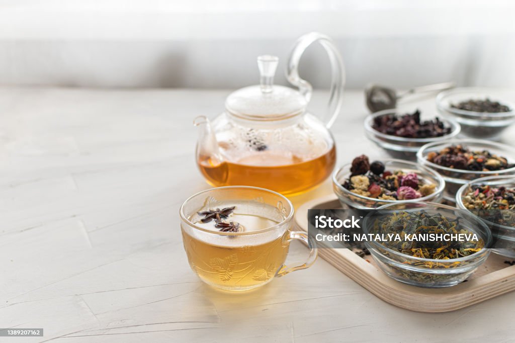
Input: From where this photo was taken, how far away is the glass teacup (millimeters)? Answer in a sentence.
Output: The picture puts the glass teacup at a depth of 660 mm.
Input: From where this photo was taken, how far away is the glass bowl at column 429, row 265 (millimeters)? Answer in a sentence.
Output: The picture puts the glass bowl at column 429, row 265 at a depth of 668 mm.
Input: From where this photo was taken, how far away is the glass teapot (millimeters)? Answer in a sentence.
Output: The picture puts the glass teapot at a depth of 837 mm.
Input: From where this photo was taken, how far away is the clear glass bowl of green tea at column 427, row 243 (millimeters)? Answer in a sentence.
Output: The picture puts the clear glass bowl of green tea at column 427, row 243 at a depth of 693 mm.
